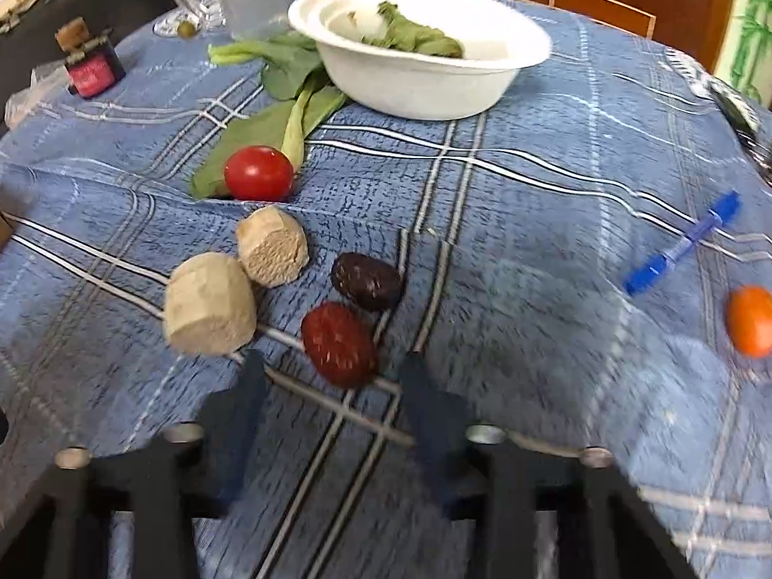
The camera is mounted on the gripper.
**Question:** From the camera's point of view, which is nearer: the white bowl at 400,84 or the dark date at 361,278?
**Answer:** The dark date.

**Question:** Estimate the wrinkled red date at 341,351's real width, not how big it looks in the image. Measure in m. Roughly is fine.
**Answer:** Around 0.02 m.

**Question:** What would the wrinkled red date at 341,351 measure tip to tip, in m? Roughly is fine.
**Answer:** Around 0.03 m.

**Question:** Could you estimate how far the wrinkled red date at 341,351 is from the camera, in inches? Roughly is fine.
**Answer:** Around 5 in.

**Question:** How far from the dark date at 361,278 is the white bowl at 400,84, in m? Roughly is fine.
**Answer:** Around 0.10 m.

